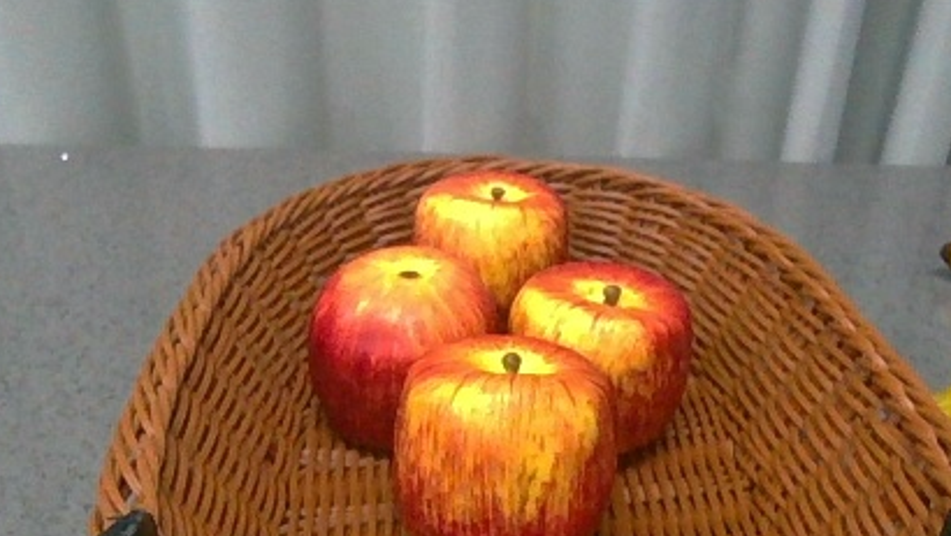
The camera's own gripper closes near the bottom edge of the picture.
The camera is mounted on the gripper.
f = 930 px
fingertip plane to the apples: 0.124 meters.
